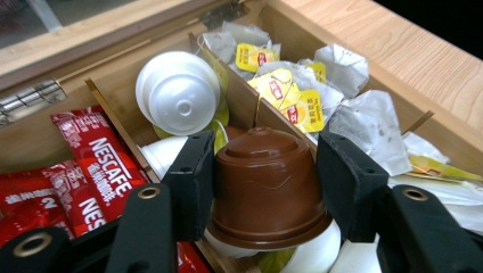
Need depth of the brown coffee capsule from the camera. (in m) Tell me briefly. Looks like 0.075 m.
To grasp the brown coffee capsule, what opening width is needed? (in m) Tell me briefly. My estimate is 0.037 m.
